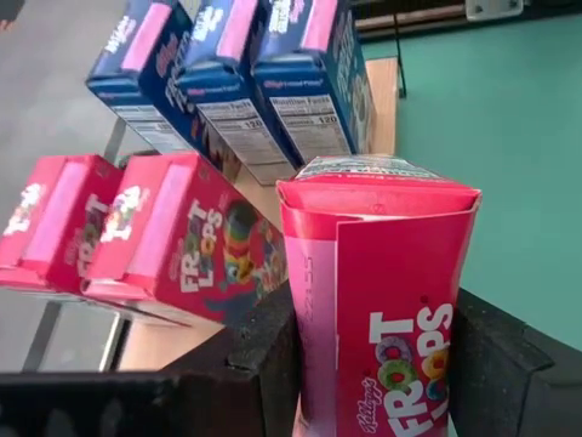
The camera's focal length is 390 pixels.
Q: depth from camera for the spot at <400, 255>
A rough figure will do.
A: ~3 inches
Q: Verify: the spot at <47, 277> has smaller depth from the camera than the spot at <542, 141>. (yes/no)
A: Yes
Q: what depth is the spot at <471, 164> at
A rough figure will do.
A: ~12 inches
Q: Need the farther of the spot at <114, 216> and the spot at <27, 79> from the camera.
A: The spot at <27, 79>
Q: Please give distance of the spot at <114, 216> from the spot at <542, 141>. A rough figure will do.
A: ~12 inches
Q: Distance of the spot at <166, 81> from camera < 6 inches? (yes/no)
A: No
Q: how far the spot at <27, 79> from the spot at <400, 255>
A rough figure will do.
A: ~109 inches
